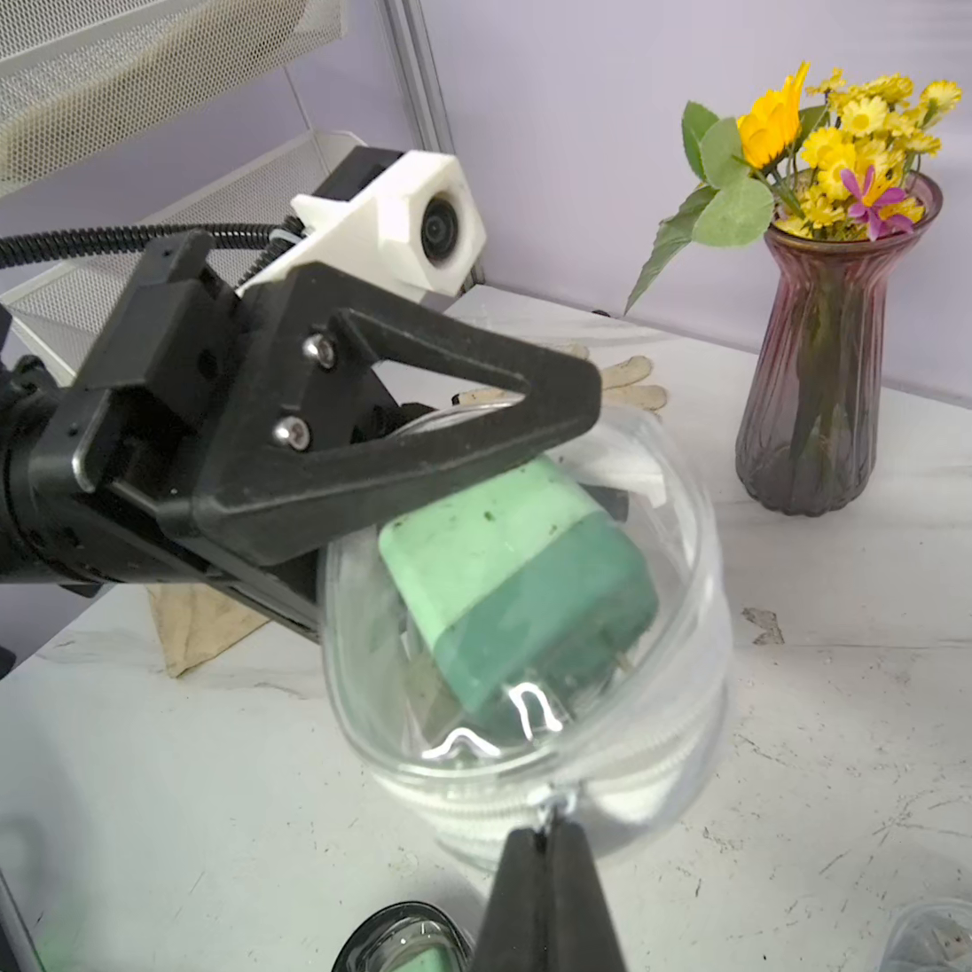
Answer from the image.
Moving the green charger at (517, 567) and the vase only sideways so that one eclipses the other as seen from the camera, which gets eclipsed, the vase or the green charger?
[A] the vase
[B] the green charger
[A] the vase
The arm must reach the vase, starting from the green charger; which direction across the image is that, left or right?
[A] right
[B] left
[A] right
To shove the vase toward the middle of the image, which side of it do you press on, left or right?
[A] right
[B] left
[A] right
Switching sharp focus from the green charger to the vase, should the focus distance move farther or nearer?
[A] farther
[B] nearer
[A] farther
